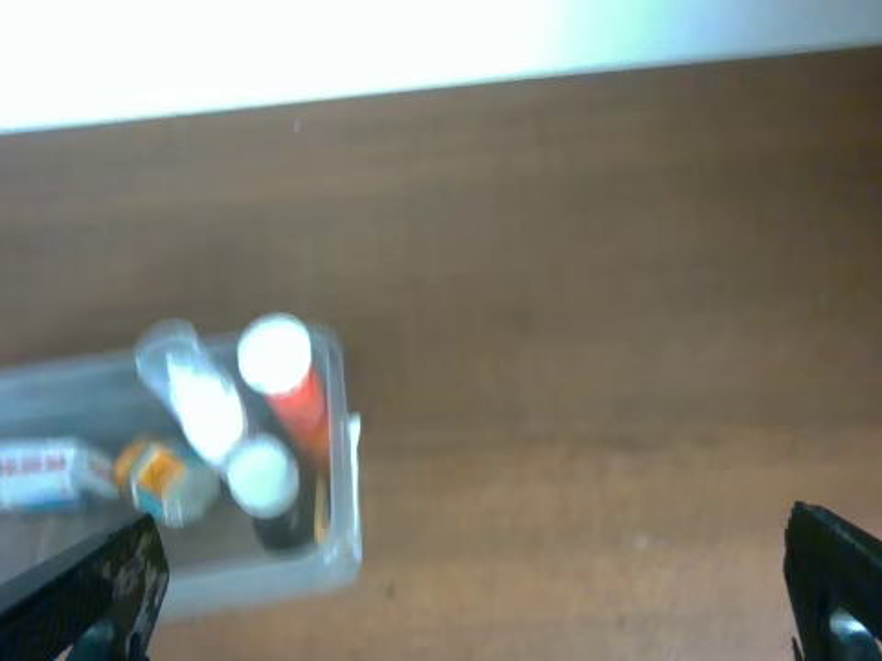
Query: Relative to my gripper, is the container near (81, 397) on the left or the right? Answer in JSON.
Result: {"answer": "left"}
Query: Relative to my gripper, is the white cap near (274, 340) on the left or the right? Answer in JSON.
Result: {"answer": "left"}
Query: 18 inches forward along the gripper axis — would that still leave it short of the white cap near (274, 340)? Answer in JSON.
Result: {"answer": false}
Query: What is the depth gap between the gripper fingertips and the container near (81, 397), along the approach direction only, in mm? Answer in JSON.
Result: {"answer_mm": 227}
